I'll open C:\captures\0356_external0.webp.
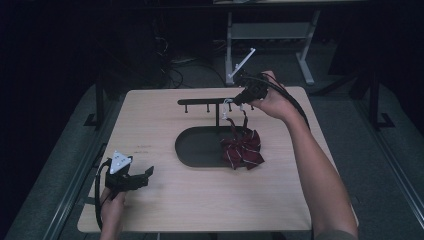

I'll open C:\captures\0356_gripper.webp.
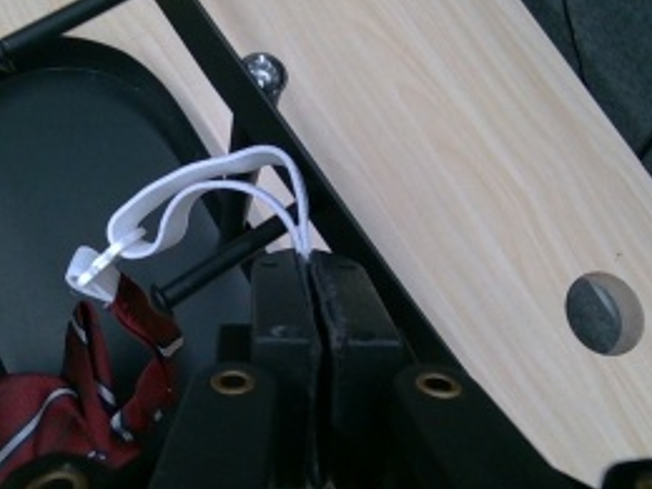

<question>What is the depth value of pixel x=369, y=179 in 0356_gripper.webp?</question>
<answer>33.4 cm</answer>
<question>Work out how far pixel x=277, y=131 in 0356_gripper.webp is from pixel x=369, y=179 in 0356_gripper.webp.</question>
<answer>23.3 cm</answer>
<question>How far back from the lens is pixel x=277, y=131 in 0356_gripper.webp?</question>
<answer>10.5 cm</answer>
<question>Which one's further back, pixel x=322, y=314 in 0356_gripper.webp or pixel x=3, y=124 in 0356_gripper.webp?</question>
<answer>Pixel x=3, y=124 in 0356_gripper.webp</answer>
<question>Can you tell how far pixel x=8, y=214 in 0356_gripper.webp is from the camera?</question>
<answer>27.6 cm</answer>
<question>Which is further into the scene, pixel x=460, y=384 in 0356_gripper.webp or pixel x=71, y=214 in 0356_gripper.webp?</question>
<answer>Pixel x=71, y=214 in 0356_gripper.webp</answer>
